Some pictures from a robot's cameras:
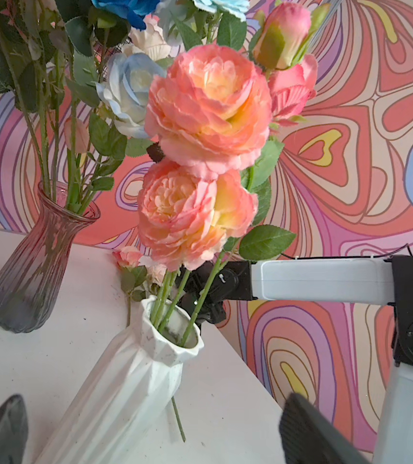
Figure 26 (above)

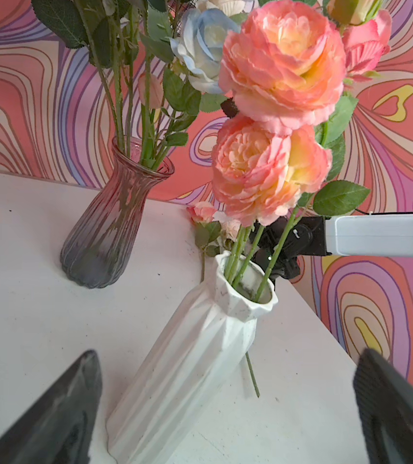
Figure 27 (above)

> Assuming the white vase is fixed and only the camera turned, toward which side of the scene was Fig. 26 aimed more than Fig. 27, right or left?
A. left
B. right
B. right
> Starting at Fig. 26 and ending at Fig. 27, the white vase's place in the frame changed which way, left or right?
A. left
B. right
B. right
